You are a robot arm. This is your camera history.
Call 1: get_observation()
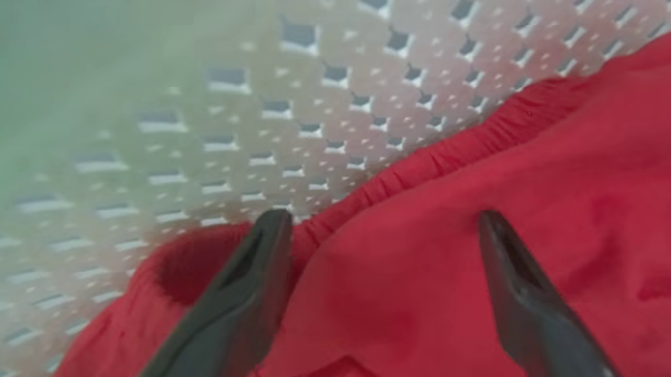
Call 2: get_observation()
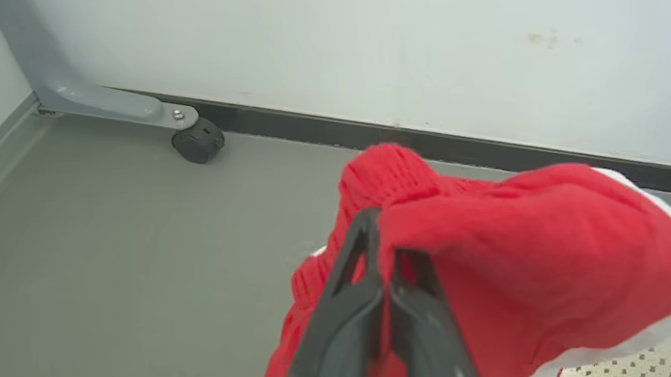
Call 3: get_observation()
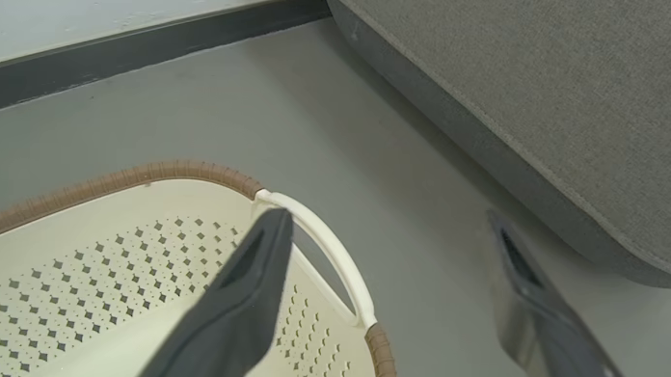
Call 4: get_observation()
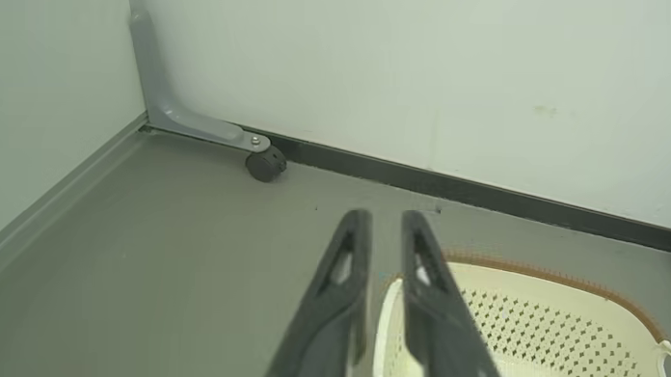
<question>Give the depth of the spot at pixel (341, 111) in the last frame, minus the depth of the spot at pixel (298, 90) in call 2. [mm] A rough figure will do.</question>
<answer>139 mm</answer>
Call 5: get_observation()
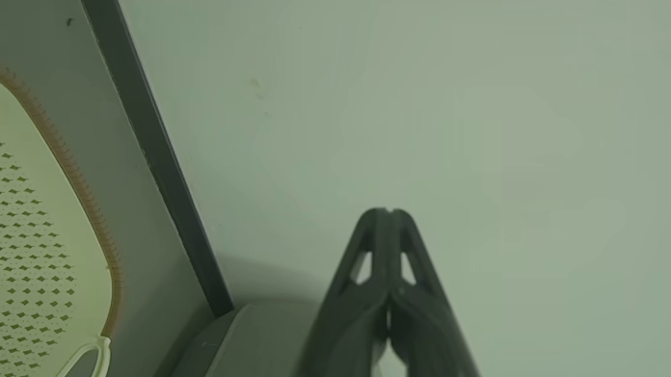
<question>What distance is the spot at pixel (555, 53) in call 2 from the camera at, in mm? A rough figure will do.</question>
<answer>527 mm</answer>
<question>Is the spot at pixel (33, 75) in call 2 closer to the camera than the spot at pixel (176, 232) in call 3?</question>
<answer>no</answer>
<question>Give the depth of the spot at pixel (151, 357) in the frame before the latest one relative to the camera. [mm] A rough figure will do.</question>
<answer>559 mm</answer>
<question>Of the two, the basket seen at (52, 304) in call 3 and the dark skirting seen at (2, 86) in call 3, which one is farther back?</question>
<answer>the dark skirting</answer>
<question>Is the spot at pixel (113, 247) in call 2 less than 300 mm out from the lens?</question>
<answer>no</answer>
